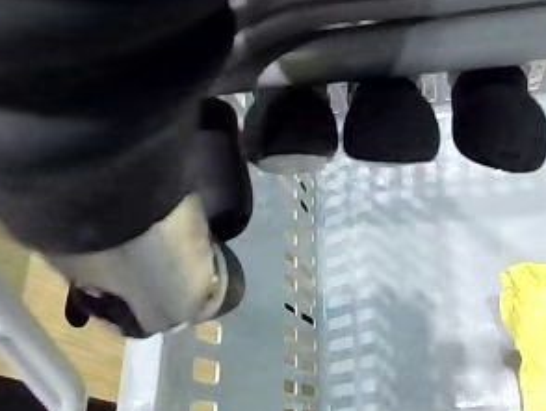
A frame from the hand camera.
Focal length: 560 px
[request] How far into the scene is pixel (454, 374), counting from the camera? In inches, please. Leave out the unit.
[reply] 12.1
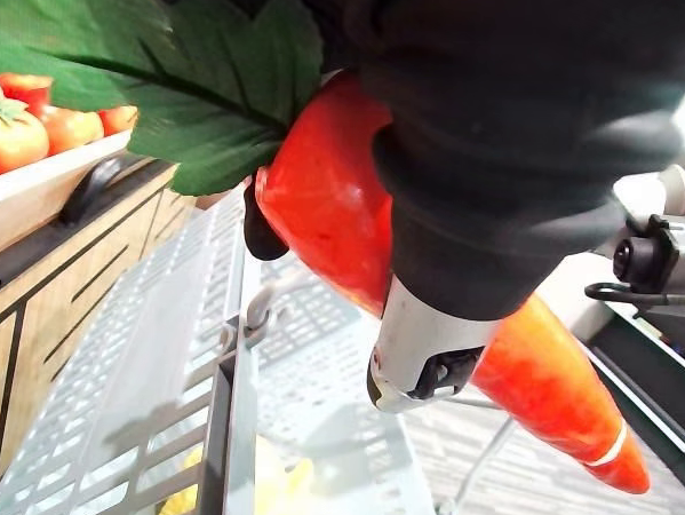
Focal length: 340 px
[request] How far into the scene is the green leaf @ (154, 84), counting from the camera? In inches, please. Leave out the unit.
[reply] 3.0
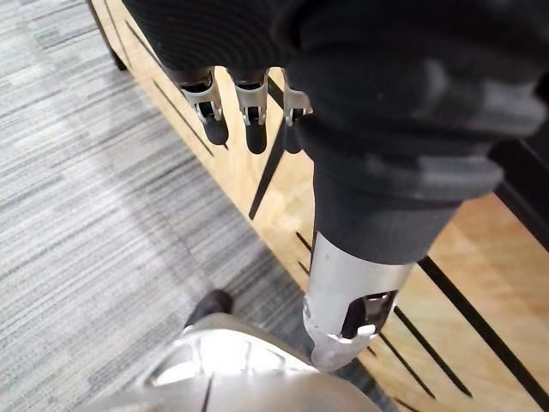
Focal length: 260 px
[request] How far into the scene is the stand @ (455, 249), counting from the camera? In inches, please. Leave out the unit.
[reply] 3.9
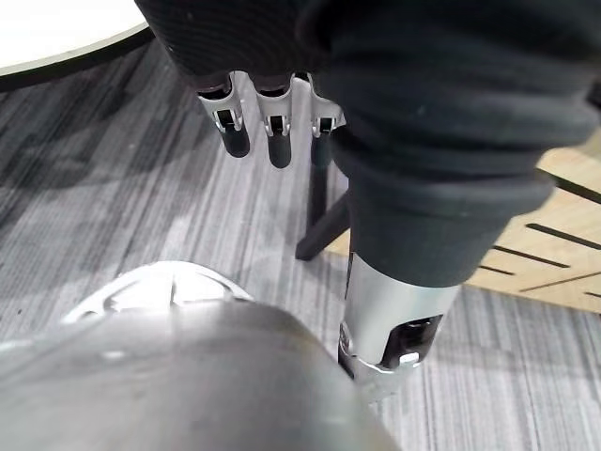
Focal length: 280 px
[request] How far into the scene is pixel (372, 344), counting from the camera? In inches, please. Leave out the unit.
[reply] 3.4
